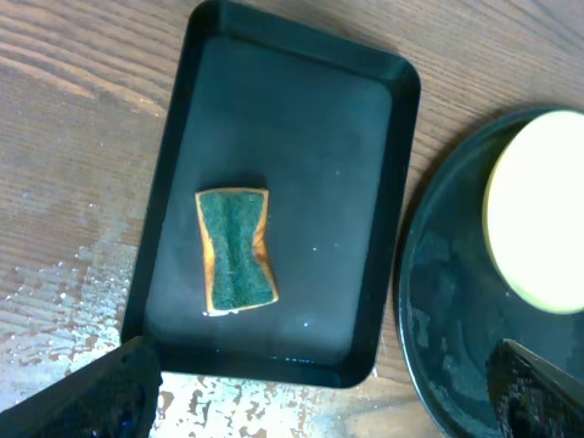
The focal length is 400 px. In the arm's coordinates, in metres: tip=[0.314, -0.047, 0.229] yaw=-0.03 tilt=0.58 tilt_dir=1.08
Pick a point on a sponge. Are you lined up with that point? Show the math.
Sponge: at (241, 290)
Spot straight below the gripper: (244, 280)
Error right in the image: about -0.001 m
Error up in the image: about -0.007 m
Image right, in the arm's axes = (cos(yaw), sin(yaw)) = (cos(-0.03), sin(-0.03)) = (1.000, -0.030)
Image up, in the arm's axes = (-sin(yaw), cos(yaw)) = (0.030, 1.000)
Move = error right * image right + error up * image up = -0.001 * (1.000, -0.030) + (-0.007) * (0.030, 1.000) = (-0.001, -0.007) m
New position = tip + move = (0.314, -0.047) + (-0.001, -0.007) = (0.313, -0.054) m
Distance to move = sqrt((-0.001)^2 + (-0.007)^2) = 0.007 m
Lined up (within 0.02 m)? 0.007 < 0.02, so yes
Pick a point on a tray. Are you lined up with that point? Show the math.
Tray: at (295, 104)
Spot straight below the gripper: (244, 280)
Error right in the image: about 0.042 m
Error up in the image: about 0.146 m
Image right, in the arm's axes = (cos(yaw), sin(yaw)) = (cos(-0.03), sin(-0.03)) = (1.000, -0.030)
Image up, in the arm's axes = (-sin(yaw), cos(yaw)) = (0.030, 1.000)
Move = error right * image right + error up * image up = 0.042 * (1.000, -0.030) + 0.146 * (0.030, 1.000) = (0.046, 0.145) m
New position = tip + move = (0.314, -0.047) + (0.046, 0.145) = (0.360, 0.098) m
Distance to move = sqrt(0.046^2 + 0.145^2) = 0.152 m
Lined up (within 0.02 m)? 0.152 >= 0.02, so no
